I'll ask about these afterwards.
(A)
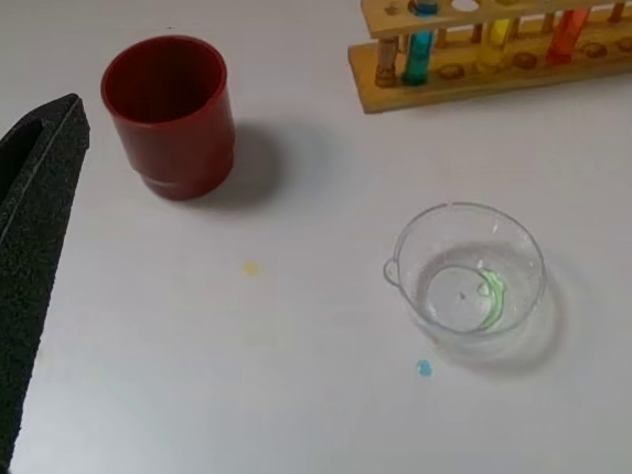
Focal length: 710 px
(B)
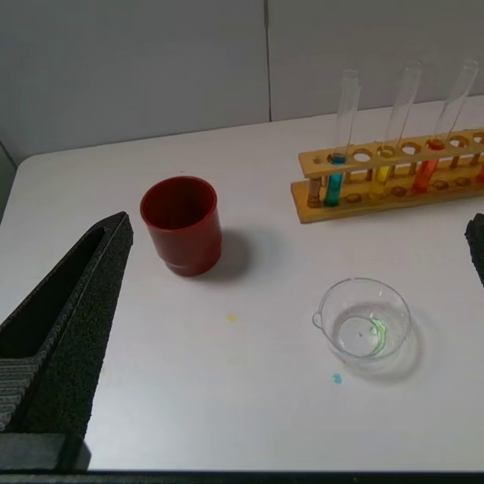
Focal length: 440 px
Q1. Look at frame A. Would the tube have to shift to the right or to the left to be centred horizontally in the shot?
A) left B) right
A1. A

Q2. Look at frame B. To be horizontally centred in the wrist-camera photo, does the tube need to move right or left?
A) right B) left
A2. B

